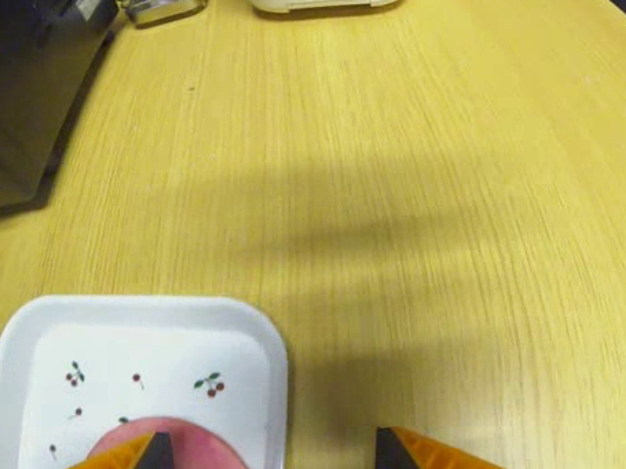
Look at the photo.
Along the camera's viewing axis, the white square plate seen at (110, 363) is 193 mm out.
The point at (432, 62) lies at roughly 268 mm from the camera.
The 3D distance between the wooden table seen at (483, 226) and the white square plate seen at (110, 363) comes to 194 mm.
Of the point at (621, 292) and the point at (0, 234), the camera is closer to the point at (621, 292).
